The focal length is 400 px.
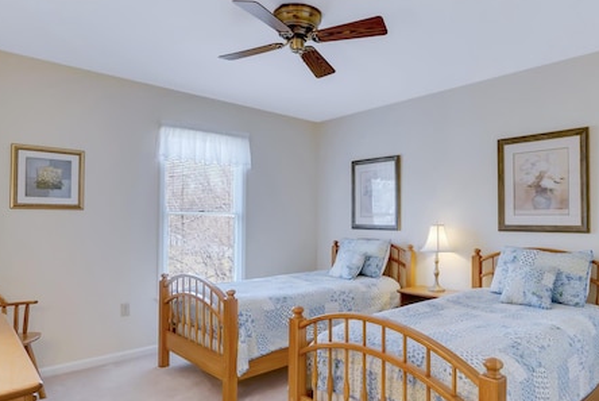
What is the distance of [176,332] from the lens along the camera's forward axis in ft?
11.0

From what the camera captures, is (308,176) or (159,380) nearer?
(159,380)

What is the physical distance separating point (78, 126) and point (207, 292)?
1813mm

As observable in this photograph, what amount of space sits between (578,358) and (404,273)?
2.15 m

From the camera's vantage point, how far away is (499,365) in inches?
51.3

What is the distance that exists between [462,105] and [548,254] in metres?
1.60

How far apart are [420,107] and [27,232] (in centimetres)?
367

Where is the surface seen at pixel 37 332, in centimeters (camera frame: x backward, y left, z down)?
(-301, 190, 97)

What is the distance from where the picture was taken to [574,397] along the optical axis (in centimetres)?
186

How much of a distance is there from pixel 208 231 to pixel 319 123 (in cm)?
203

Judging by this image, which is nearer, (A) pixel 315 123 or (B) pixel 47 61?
(B) pixel 47 61

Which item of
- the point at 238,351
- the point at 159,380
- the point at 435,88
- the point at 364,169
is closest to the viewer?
the point at 238,351

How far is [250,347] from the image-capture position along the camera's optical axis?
108 inches

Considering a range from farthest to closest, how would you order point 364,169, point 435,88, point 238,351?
point 364,169, point 435,88, point 238,351

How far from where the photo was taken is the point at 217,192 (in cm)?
436

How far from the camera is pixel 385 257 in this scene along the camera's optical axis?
13.2 ft

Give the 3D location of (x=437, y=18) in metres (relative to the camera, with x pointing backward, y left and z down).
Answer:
(-2.54, -0.87, -1.13)

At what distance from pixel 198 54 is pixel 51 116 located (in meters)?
1.34

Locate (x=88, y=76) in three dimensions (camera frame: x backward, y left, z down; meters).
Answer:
(-3.62, 1.78, -1.04)

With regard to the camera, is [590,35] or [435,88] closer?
[590,35]

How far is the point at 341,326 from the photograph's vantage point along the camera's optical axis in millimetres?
2178

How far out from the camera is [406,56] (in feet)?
10.2

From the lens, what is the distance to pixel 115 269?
3672 millimetres
